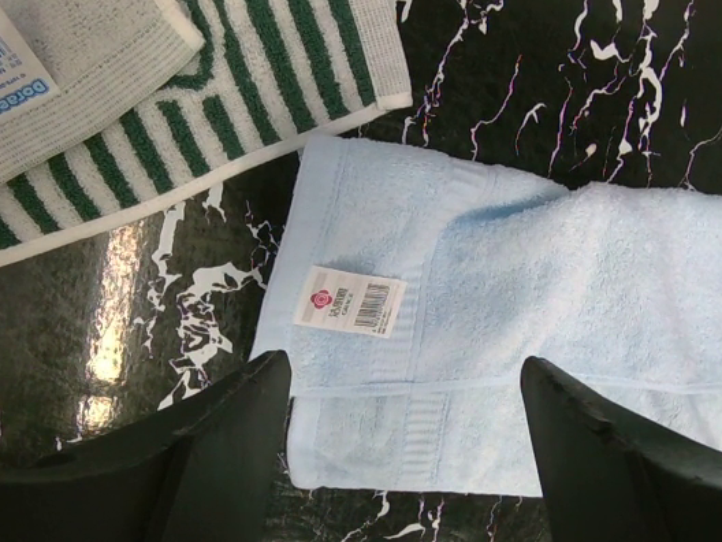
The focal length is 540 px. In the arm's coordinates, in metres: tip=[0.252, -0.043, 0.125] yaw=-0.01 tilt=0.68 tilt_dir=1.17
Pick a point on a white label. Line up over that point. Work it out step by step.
White label: pixel (338, 300)
Going straight down, the gripper lands at: (341, 287)
Error right in the image ≈ -0.002 m
Error up in the image ≈ -0.007 m
Image right, in the arm's axes = (cos(yaw), sin(yaw)) = (cos(-0.01), sin(-0.01)) = (1.000, -0.010)
Image up, in the arm's axes = (-sin(yaw), cos(yaw)) = (0.010, 1.000)
Move = error right × image right + error up × image up = -0.002 × (1.000, -0.010) + (-0.007) × (0.010, 1.000) = (-0.002, -0.007) m
Goal = tip + move = (0.252, -0.043) + (-0.002, -0.007) = (0.250, -0.050) m
Length of the move = √((-0.002)² + (-0.007)²) = 0.007 m
Lined up before moving (within 0.02 m)? 0.007 < 0.02, so yes
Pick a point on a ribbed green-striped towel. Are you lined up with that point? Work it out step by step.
Ribbed green-striped towel: pixel (302, 54)
Going straight down, the gripper lands at: (341, 287)
Error right in the image ≈ -0.014 m
Error up in the image ≈ 0.099 m
Image right, in the arm's axes = (cos(yaw), sin(yaw)) = (cos(-0.01), sin(-0.01)) = (1.000, -0.010)
Image up, in the arm's axes = (-sin(yaw), cos(yaw)) = (0.010, 1.000)
Move = error right × image right + error up × image up = -0.014 × (1.000, -0.010) + 0.099 × (0.010, 1.000) = (-0.013, 0.099) m
Goal = tip + move = (0.252, -0.043) + (-0.013, 0.099) = (0.239, 0.056) m
Length of the move = √((-0.013)² + 0.099²) = 0.100 m
Lined up (within 0.02 m)? 0.100 ≥ 0.02, so no
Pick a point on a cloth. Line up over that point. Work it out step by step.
Cloth: pixel (693, 305)
Going straight down, the gripper lands at: (341, 287)
Error right in the image ≈ 0.207 m
Error up in the image ≈ -0.022 m
Image right, in the arm's axes = (cos(yaw), sin(yaw)) = (cos(-0.01), sin(-0.01)) = (1.000, -0.010)
Image up, in the arm's axes = (-sin(yaw), cos(yaw)) = (0.010, 1.000)
Move = error right × image right + error up × image up = 0.207 × (1.000, -0.010) + (-0.022) × (0.010, 1.000) = (0.207, -0.024) m
Goal = tip + move = (0.252, -0.043) + (0.207, -0.024) = (0.459, -0.067) m
Length of the move = √(0.207² + (-0.024)²) = 0.208 m
Lined up before moving (within 0.02 m)? 0.208 ≥ 0.02, so no
